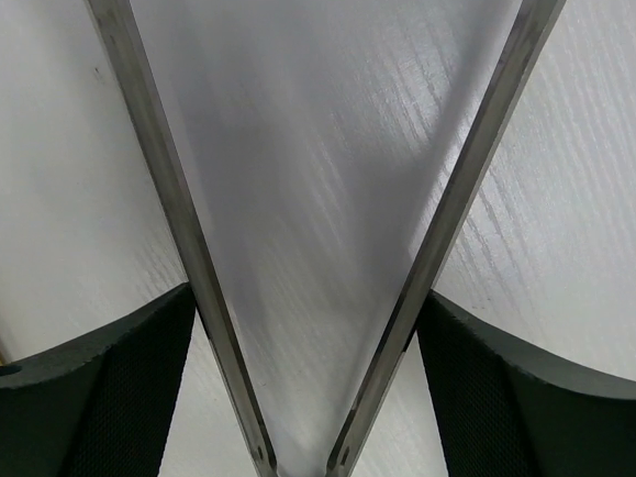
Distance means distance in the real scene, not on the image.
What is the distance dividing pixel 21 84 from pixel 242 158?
71 millimetres

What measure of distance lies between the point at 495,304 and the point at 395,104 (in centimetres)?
7.8

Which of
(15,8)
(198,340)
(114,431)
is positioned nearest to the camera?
(114,431)

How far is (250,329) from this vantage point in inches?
6.18

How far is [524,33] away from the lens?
12.4cm

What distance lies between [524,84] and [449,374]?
3.44 inches

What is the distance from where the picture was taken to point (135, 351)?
10.2cm

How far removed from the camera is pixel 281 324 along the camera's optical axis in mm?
156

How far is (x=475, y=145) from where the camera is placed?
0.441ft

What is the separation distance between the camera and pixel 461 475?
4.25 inches

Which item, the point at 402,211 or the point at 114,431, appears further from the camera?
the point at 402,211

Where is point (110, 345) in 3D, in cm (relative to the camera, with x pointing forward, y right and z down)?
(9.3, -4.6, 2.3)

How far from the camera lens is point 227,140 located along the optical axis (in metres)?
0.135

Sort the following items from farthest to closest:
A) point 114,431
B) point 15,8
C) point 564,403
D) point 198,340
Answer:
point 198,340, point 15,8, point 114,431, point 564,403

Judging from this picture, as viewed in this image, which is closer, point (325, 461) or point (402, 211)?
point (402, 211)

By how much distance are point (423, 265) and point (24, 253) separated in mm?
139

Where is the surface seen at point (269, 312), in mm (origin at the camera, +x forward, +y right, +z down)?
(155, -17, 27)

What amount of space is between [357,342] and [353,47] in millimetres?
99

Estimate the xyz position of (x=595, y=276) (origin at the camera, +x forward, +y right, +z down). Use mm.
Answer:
(149, 96, 13)

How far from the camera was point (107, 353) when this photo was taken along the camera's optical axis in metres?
0.089

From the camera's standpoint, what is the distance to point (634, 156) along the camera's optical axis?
135mm

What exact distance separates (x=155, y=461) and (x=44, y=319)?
0.078 meters

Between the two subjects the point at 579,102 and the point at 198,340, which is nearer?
the point at 579,102
